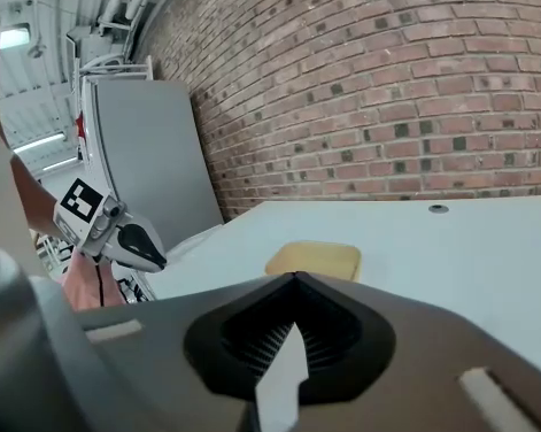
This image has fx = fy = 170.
> What's the camera depth reading for the spot at pixel (440, 129), in millimetres? No need to be exact. Write numbers in words.
three hundred eight millimetres
> What's the camera depth reading for the spot at pixel (224, 261), in millimetres? No need to be exact. Write numbers in words.
four hundred seventy millimetres
> What's the camera depth reading for the spot at pixel (247, 170), in millimetres? No need to be exact. Write numbers in words.
eight hundred sixty-one millimetres
> What's the camera depth reading for the spot at pixel (228, 260), in millimetres? No need to be exact. Write numbers in words.
four hundred seventy millimetres
> What's the camera depth reading for the spot at pixel (425, 61), in millimetres? No need to be exact. Write numbers in words.
two hundred forty-one millimetres
> What's the camera depth reading for the spot at pixel (238, 114), in millimetres? No need to be exact. Write numbers in words.
seven hundred thirty-nine millimetres
